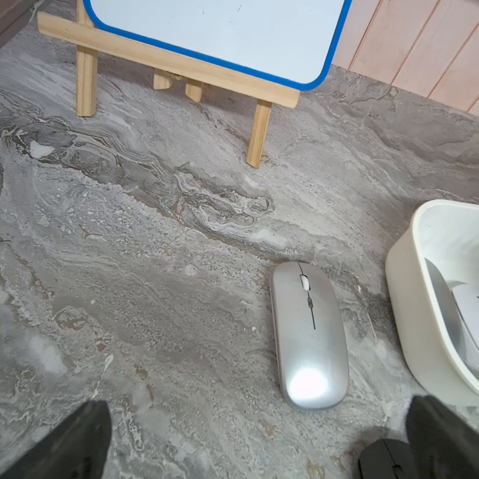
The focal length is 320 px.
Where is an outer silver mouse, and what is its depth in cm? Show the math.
Location: (312, 351)
Edges: (276, 338), (343, 331)
Apparent size = √((343 - 276)² + (338 - 331)²) = 67 px
True size ≈ 5.3 cm
Depth = focal length · true size / apparent size = 320 · 5.3 / 67 = 25.3 cm
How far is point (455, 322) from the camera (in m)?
0.272
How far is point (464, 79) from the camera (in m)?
0.495
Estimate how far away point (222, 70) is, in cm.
27.0
